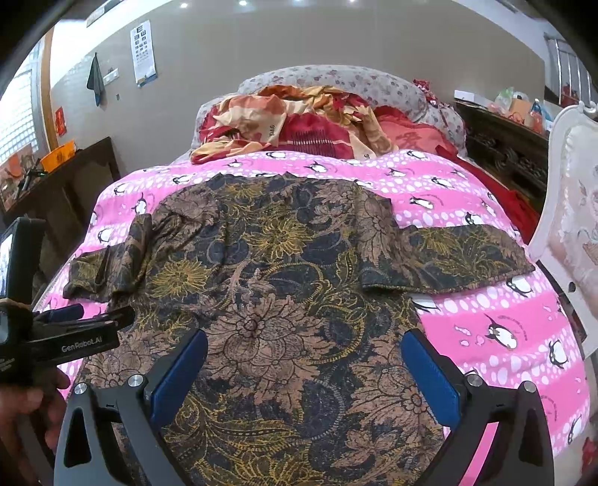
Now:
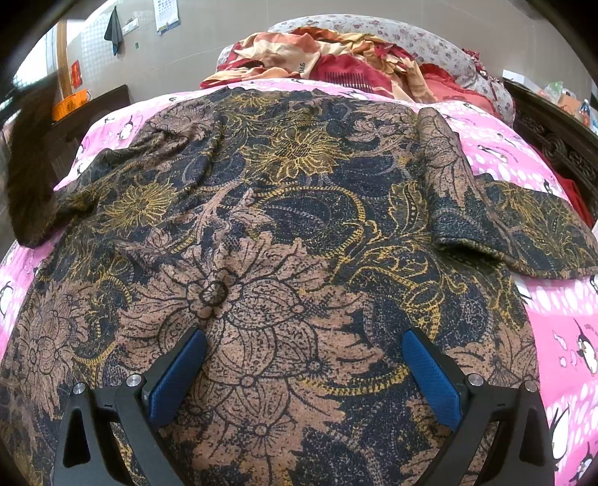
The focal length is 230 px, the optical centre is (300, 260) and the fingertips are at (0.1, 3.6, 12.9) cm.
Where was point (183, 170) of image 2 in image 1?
[206, 252]
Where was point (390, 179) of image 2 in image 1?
[338, 250]
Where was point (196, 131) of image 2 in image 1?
[206, 217]
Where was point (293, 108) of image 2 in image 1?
[273, 200]
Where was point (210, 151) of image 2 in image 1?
[223, 238]
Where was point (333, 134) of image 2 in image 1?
[301, 220]
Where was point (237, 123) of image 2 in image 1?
[235, 212]
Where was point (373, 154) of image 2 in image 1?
[328, 232]
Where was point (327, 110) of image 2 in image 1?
[296, 198]
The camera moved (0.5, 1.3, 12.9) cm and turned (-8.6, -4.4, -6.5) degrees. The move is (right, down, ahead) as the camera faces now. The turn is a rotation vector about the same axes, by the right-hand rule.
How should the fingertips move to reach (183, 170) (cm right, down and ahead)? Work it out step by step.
Match in image 1: (206, 252)
Lens distortion: too large to triangulate
Estimated depth ≈ 18.7 cm
Right of the camera ≈ -11.3 cm
Down from the camera ≈ -8.6 cm
Offset = (right, down, depth) - fingertips = (-11.3, -8.6, 18.7) - (0.1, 3.6, 12.9) = (-11.4, -12.2, 5.8) cm
Would closing now pinch that exact spot? no
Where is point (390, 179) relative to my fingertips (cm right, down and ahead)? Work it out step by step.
Match in image 1: (338, 250)
Lens distortion: too large to triangulate
Estimated depth ≈ 16.1 cm
Right of the camera ≈ 7.0 cm
Down from the camera ≈ -6.3 cm
Offset = (right, down, depth) - fingertips = (7.0, -6.3, 16.1) - (0.1, 3.6, 12.9) = (6.9, -9.9, 3.2) cm
Would closing now pinch that exact spot? no
